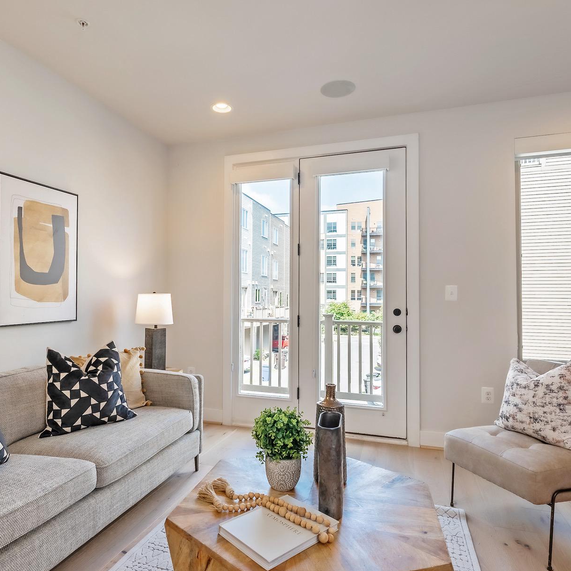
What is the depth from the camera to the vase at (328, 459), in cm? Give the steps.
Edge pixels: (331, 411), (331, 517)
Physical size across the view: about 40.0 cm
Apparent size = 517 - 411 = 106 px
Focal length: about 370 px
Distance = focal length * physical size / apparent size = 370 * 40.0 / 106 = 139.6 cm
